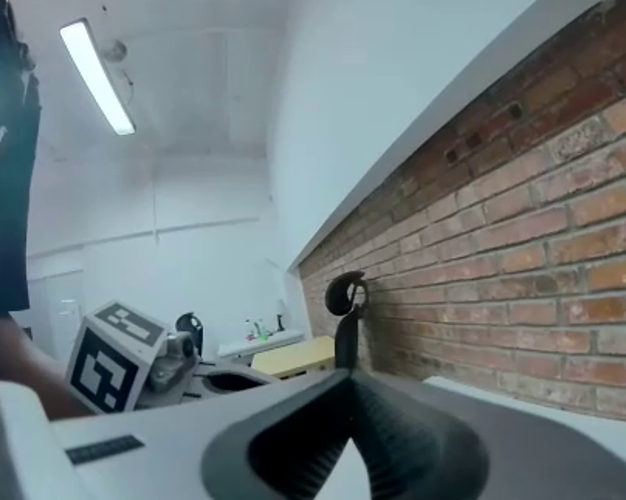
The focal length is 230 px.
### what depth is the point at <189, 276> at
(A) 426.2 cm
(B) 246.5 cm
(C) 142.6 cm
B

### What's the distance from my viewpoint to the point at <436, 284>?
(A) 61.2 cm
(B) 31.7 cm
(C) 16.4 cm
A

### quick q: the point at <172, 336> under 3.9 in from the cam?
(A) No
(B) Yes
A

